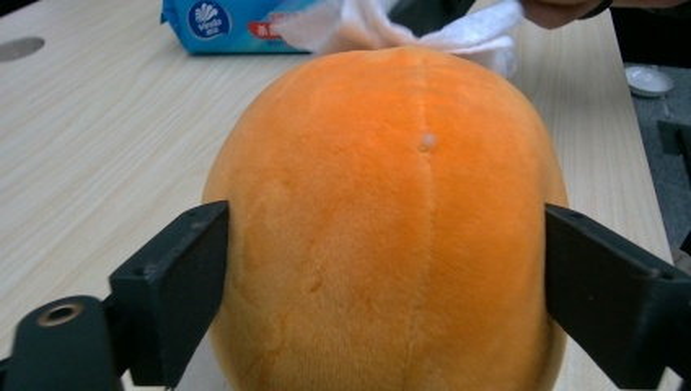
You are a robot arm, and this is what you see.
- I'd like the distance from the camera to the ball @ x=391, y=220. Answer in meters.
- 0.070 m
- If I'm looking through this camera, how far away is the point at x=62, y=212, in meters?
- 0.198 m
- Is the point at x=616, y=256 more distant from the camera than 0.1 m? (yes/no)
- No
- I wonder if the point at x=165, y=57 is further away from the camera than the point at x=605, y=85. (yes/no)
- Yes
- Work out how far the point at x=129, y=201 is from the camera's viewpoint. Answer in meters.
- 0.201 m
